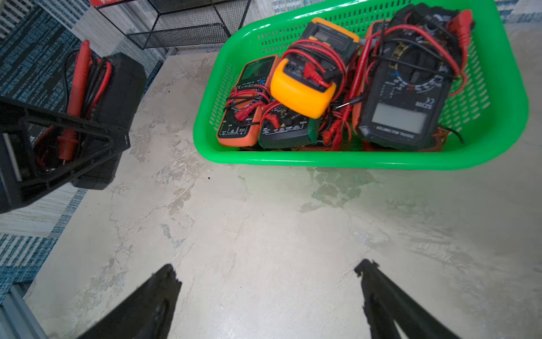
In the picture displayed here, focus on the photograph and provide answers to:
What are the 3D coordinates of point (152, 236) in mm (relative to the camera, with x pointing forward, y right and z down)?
(382, -232, 127)

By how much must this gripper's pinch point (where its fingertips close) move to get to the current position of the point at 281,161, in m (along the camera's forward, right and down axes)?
(0.140, 0.016, -0.059)

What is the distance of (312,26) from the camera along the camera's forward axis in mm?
247

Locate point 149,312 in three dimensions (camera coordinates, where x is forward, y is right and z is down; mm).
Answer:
(76, -47, 54)

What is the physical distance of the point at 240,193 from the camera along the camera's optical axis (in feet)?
1.149

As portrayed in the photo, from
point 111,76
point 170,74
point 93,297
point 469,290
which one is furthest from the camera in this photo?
point 170,74

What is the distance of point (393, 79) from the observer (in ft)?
0.601

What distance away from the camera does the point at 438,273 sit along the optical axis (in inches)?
8.64

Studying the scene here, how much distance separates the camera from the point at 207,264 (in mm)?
320

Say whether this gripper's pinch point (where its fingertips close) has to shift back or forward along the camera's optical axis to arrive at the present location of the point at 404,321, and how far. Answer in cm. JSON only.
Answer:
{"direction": "back", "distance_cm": 2.8}

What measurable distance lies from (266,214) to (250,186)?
0.059 meters

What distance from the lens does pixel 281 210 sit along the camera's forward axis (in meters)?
0.311

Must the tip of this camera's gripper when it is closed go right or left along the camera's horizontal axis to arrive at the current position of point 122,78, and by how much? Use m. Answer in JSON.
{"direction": "left", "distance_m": 0.131}

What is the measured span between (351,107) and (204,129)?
0.220 metres

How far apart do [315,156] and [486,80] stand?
0.187m

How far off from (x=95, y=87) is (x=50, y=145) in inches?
2.13

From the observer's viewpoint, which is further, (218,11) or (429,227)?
(218,11)

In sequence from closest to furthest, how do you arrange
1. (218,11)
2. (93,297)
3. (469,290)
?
(469,290)
(93,297)
(218,11)

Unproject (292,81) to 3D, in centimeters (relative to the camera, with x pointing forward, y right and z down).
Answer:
(19.2, 2.5, -8.1)

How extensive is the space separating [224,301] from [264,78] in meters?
0.338

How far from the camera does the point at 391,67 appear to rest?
0.600 feet

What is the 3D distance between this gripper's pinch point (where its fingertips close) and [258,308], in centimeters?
22.0

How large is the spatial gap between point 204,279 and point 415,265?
0.300 metres

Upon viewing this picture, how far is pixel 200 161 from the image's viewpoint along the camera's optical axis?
414 mm

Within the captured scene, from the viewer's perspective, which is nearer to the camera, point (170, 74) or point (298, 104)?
point (298, 104)

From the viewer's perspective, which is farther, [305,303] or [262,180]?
[262,180]

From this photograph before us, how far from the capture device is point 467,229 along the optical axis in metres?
0.225
